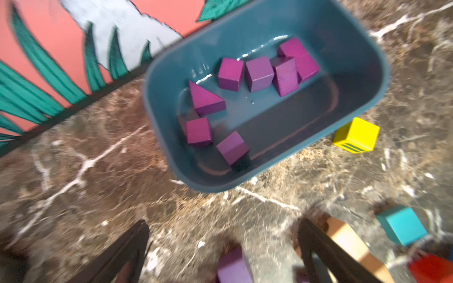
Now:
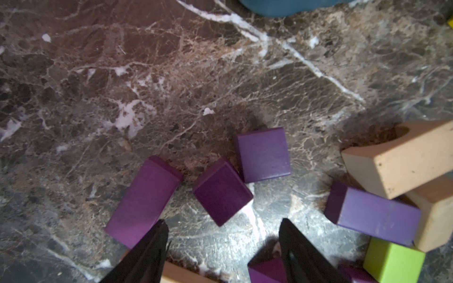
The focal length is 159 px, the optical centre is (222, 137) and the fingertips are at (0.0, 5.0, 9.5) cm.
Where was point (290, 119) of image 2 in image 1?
[254, 234]
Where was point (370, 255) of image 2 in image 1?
out of view
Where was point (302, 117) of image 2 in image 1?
[261, 231]
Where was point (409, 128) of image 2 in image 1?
[328, 225]
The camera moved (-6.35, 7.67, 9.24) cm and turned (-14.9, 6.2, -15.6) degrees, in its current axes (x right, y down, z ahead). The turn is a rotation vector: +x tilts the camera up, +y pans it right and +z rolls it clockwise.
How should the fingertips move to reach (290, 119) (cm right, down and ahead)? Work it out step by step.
Same point in image 1: (254, 234)
Lens distortion: small
Without the rotation = (254, 234) rotated by (14.9, -6.2, 15.6) degrees = (215, 186)
Disparity in x = 215 − 290 = -75 px
Pixels from centre = 215 − 222 = -7 px
Depth = (focal length × move right − pixels from centre × move ahead) / disparity = (159 × (-6.35) − (-7) × 9.24) / (-75) = (-1009.65 − (-64.68)) / (-75) = -944.97 / (-75) = 12.6 cm
Right of the camera = (x − centre x) × depth / focal length = (290 − 222) × 12.6 / 159 = 5.4 cm
Down from the camera = (y − centre y) × depth / focal length = (119 − 137) × 12.6 / 159 = -1.4 cm
From the fingertips = (right, down, depth) − fingertips = (5.4, -1.4, 12.6) − (0.0, 5.0, 9.5) = (5.4, -6.4, 3.1) cm
Between the fingers? no
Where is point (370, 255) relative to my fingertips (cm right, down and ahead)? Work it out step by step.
Same point in image 1: out of view, so can't triangulate
Depth by eye ≈ 12.9 cm
Right of the camera ≈ 12.1 cm
Down from the camera ≈ 9.0 cm
From the fingertips = (right, down, depth) − fingertips = (12.1, 9.0, 12.9) − (0.0, 5.0, 9.5) = (12.1, 4.0, 3.4) cm
Between the fingers? no
